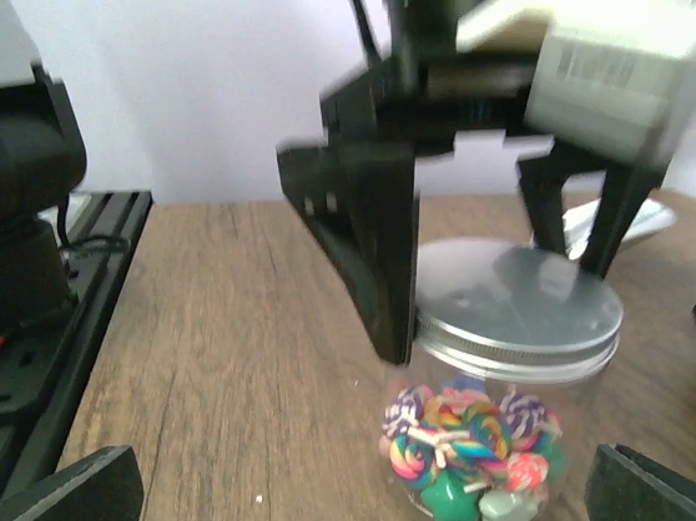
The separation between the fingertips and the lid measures 96 mm.
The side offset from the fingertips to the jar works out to 44 mm right.
